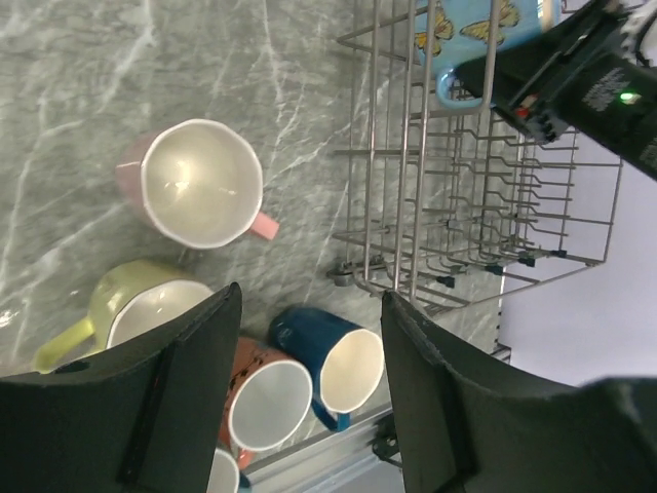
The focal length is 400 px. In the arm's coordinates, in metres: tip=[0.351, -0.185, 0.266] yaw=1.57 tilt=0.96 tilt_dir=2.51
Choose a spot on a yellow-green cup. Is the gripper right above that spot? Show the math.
Yellow-green cup: at (140, 295)
Going straight down, the gripper lands at: (131, 232)
Offset right in the image: about -0.025 m (as if seen from straight overhead; perspective puts the point's pixel right of the landing spot)
Offset up in the image: about -0.027 m
Image right, in the arm's axes = (cos(yaw), sin(yaw)) = (cos(1.57), sin(1.57)) = (0.001, 1.000)
Image up, in the arm's axes = (-sin(yaw), cos(yaw)) = (-1.000, 0.001)
Move = offset right * image right + offset up * image up = -0.025 * (0.001, 1.000) + (-0.027) * (-1.000, 0.001) = (0.027, -0.025) m
Target = tip + move = (0.351, -0.185) + (0.027, -0.025) = (0.378, -0.210) m
Length of the move = sqrt(0.027^2 + (-0.025)^2) = 0.037 m
Lined up (within 0.02 m)? 0.037 >= 0.02, so no
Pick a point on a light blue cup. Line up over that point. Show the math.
Light blue cup: at (462, 20)
Going straight down, the gripper lands at: (131, 232)
Offset right in the image: about 0.239 m
Offset up in the image: about 0.183 m
Image right, in the arm's axes = (cos(yaw), sin(yaw)) = (cos(1.57), sin(1.57)) = (0.001, 1.000)
Image up, in the arm's axes = (-sin(yaw), cos(yaw)) = (-1.000, 0.001)
Move = offset right * image right + offset up * image up = 0.239 * (0.001, 1.000) + 0.183 * (-1.000, 0.001) = (-0.183, 0.239) m
Target = tip + move = (0.351, -0.185) + (-0.183, 0.239) = (0.168, 0.054) m
Length of the move = sqrt((-0.183)^2 + 0.239^2) = 0.301 m
Already lined up (within 0.02 m)? 0.301 >= 0.02, so no
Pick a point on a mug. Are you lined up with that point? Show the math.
Mug: at (341, 353)
Going straight down, the gripper lands at: (131, 232)
Offset right in the image: about 0.160 m
Offset up in the image: about -0.122 m
Image right, in the arm's axes = (cos(yaw), sin(yaw)) = (cos(1.57), sin(1.57)) = (0.001, 1.000)
Image up, in the arm's axes = (-sin(yaw), cos(yaw)) = (-1.000, 0.001)
Move = offset right * image right + offset up * image up = 0.160 * (0.001, 1.000) + (-0.122) * (-1.000, 0.001) = (0.122, 0.160) m
Target = tip + move = (0.351, -0.185) + (0.122, 0.160) = (0.473, -0.025) m
Length of the move = sqrt(0.122^2 + 0.160^2) = 0.201 m
Lined up (within 0.02 m)? 0.201 >= 0.02, so no
